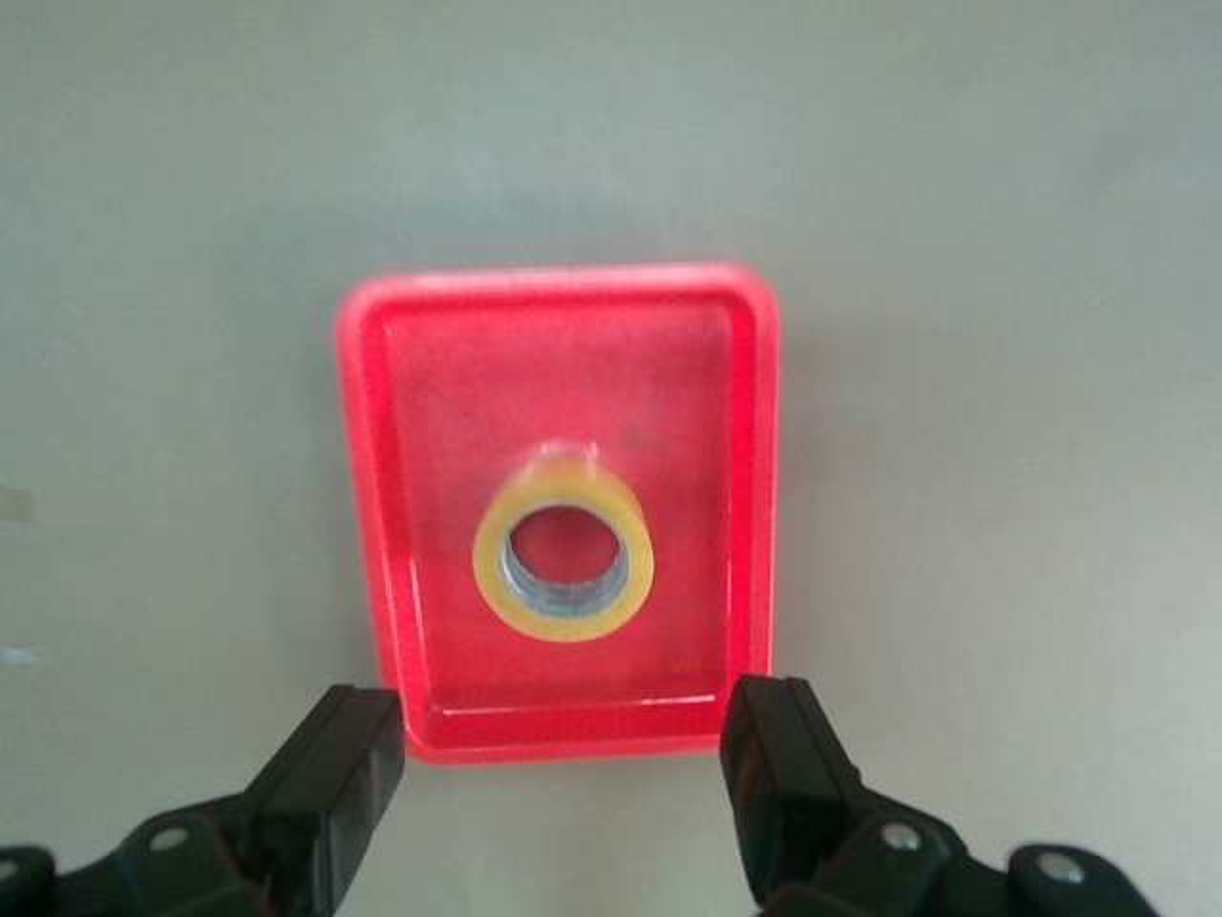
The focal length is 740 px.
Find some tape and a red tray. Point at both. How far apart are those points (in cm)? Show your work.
Tape: pixel (548, 610), depth ≈ 48.1 cm
Red tray: pixel (566, 400), depth ≈ 48.1 cm
Gap across the image ≈ 13.7 cm
Depth gap = 48.1 − 48.1 = 0.0 cm
Total distance = √(gap across the image² + depth gap²) = √(13.7² + 0.0²) = 13.7 cm
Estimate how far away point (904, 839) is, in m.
0.116
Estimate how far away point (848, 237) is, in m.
0.460
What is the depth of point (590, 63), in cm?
42.9
